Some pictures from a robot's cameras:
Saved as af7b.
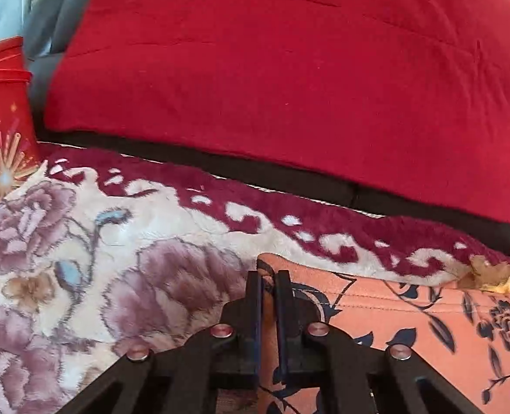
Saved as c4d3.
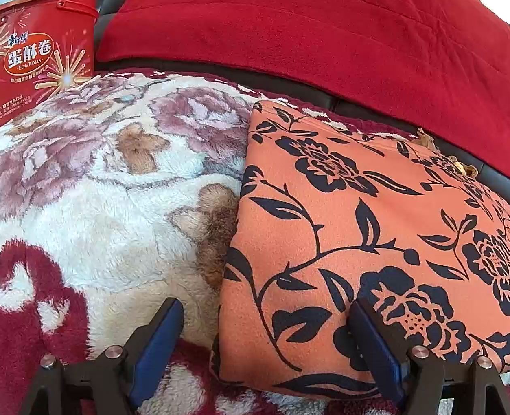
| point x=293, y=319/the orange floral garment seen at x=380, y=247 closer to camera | point x=293, y=319 |
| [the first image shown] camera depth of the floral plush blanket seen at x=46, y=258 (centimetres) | 17.3 |
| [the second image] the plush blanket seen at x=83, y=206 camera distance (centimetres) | 12.2 |
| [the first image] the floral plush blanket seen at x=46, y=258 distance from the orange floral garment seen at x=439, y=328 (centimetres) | 29.7 |
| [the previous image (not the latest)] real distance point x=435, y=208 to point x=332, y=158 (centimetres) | 15.6 |
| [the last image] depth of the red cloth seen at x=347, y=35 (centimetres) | 34.7 |
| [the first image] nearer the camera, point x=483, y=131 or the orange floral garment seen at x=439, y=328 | orange floral garment seen at x=439, y=328 |
